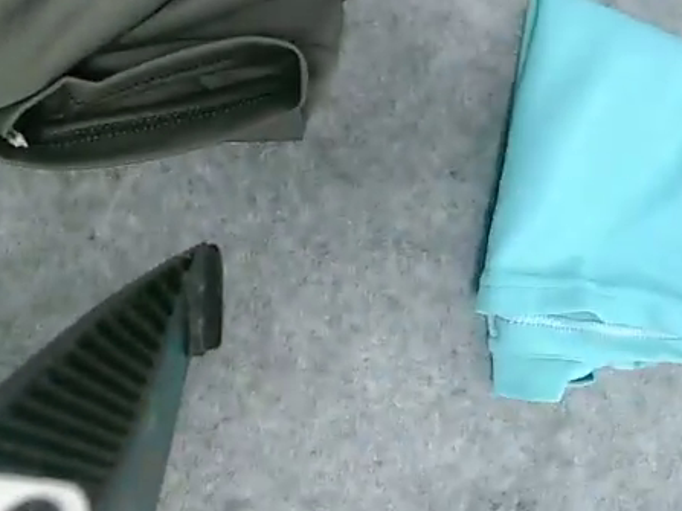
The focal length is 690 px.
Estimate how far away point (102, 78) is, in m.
0.238
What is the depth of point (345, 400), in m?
0.297
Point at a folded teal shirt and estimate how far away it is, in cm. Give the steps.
Location: (621, 218)
Endpoints: (613, 9), (613, 368)
Span in pixels = 368 − 9 = 359 px
Actual span ≈ 16.3 cm
Distance = focal length × actual span ÷ span in pixels = 690 × 16.3 ÷ 359 = 31.3 cm
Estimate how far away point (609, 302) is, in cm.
30.7
